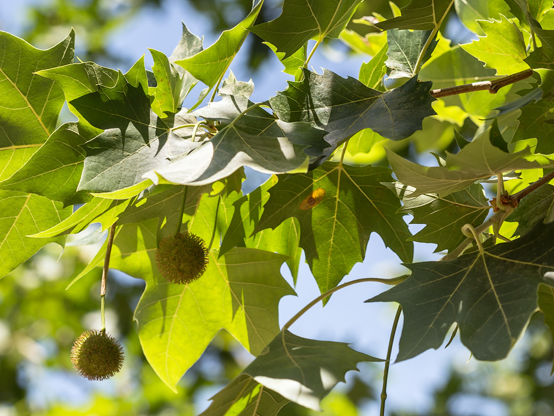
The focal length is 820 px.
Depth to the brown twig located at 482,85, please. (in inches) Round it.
roughly 18 inches

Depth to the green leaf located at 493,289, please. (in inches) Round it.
roughly 15 inches

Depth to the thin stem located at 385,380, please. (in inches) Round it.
roughly 17 inches

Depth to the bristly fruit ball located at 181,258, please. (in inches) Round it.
roughly 17 inches

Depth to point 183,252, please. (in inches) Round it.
roughly 17 inches

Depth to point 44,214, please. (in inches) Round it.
roughly 18 inches

